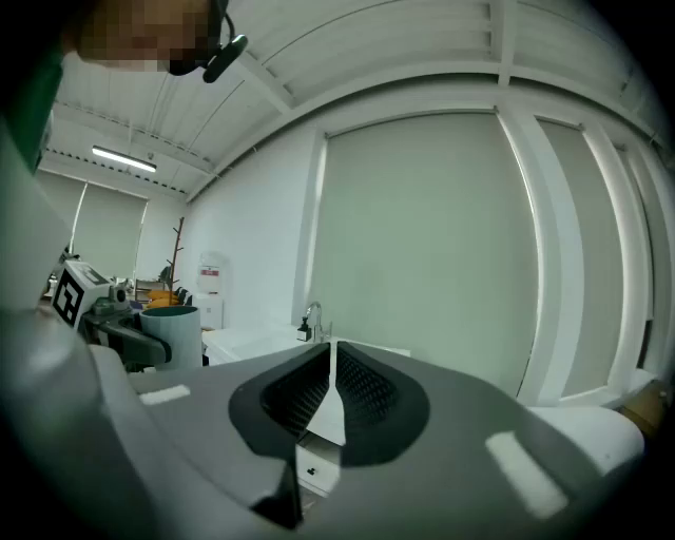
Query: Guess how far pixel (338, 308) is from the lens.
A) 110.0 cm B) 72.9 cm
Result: A
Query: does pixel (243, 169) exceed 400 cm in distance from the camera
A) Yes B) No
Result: B
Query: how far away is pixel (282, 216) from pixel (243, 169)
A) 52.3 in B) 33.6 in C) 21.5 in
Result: A
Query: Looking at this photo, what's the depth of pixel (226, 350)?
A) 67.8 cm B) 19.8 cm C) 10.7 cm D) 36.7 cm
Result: A
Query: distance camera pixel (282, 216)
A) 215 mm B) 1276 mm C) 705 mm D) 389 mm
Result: B
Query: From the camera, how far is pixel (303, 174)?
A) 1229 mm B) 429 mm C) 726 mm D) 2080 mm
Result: A
